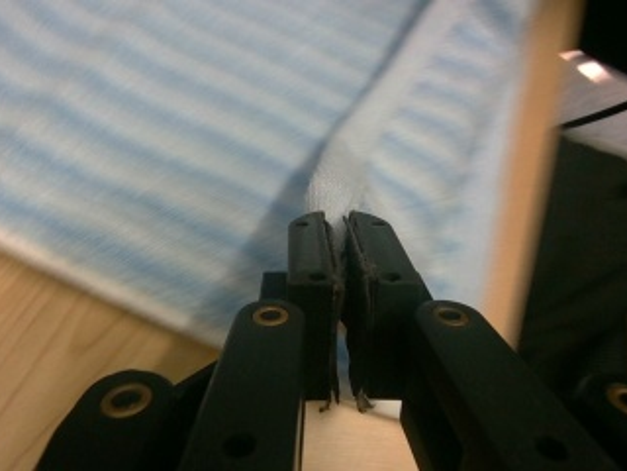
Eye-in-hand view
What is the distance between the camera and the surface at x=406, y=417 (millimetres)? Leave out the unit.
79
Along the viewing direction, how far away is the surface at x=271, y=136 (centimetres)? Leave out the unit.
17.9
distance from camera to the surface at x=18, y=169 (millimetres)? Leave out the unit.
145
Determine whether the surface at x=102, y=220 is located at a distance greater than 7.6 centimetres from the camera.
Yes
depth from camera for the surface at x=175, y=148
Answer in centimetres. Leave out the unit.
16.5
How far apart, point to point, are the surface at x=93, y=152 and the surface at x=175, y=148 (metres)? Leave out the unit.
0.030
